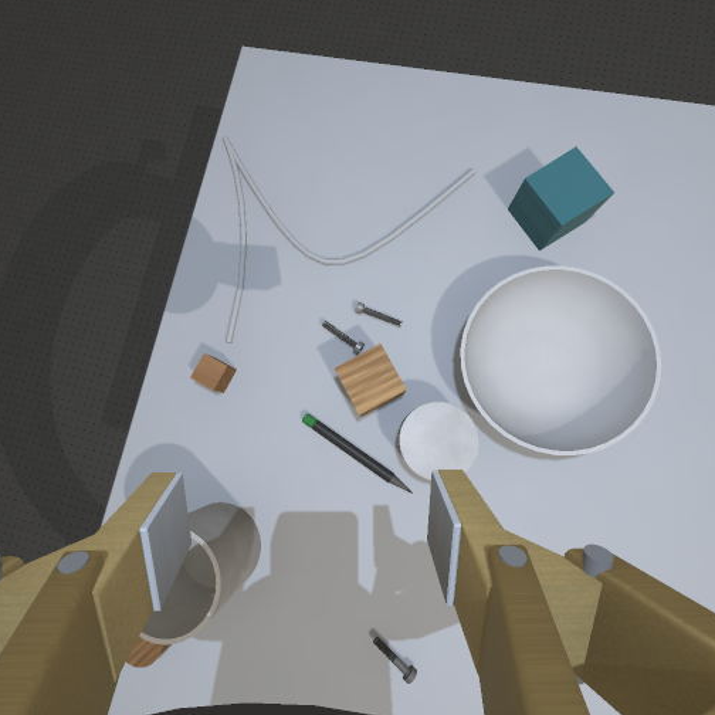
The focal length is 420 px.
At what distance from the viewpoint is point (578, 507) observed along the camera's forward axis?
0.326 metres

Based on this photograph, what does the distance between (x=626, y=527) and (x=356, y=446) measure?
0.212 metres

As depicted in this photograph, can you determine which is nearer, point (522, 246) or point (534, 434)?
point (534, 434)

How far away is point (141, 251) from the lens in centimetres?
134.2

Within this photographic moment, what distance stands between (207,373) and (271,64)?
30.6 centimetres

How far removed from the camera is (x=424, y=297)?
0.360 metres

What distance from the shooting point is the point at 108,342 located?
4.257 feet

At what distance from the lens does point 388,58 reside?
139.9cm

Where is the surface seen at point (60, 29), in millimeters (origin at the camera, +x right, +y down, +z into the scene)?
(-1076, -1186, 1506)

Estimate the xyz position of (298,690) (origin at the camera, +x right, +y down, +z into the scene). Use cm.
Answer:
(-4.5, 25.4, 31.6)

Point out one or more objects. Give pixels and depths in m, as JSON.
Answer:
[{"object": "mug", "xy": [196, 575], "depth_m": 0.330}, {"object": "cylinder", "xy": [439, 439], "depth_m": 0.306}, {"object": "cube", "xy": [213, 373], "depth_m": 0.337}, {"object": "block", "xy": [370, 380], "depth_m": 0.311}, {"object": "bowl", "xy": [561, 361], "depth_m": 0.341}, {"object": "bolt", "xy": [344, 338], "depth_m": 0.351}]

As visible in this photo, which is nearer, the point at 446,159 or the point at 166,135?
the point at 446,159

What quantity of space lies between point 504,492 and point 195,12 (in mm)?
1878

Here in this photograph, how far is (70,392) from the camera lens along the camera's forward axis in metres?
1.279

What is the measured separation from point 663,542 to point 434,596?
6.87 inches

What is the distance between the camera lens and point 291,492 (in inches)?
13.39

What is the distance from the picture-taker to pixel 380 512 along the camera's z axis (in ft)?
1.094
